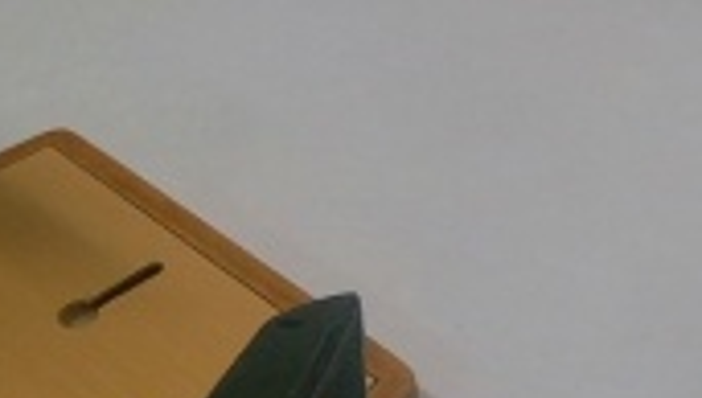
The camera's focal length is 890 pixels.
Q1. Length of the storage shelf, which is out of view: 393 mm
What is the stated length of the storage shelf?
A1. 393 mm

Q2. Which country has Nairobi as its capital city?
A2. Kenya

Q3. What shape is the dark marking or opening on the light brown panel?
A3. A keyhole-like shape

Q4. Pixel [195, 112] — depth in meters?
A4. 0.355

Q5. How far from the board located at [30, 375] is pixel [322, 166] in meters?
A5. 0.125

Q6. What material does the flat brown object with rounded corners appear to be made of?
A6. It appears to be made of wood.

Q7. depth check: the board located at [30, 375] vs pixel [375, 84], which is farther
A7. pixel [375, 84]

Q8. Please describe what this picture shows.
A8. A flat, light brown wooden object with a raised border and a dark keyhole-shaped slot lies on a plain pale surface, with a dark green, angular object in front of it.

